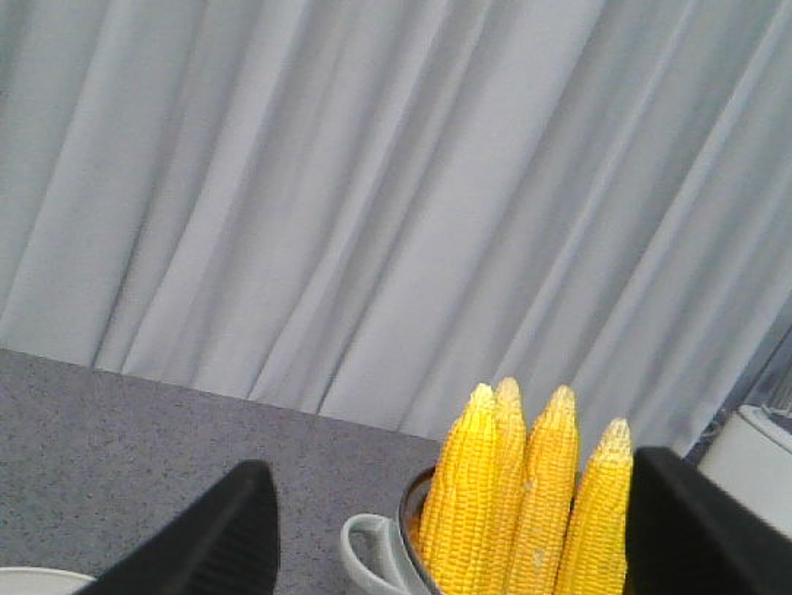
Is the white plate located at <31, 591> positioned less than 100 centimeters from the arm's fingertips?
Yep.
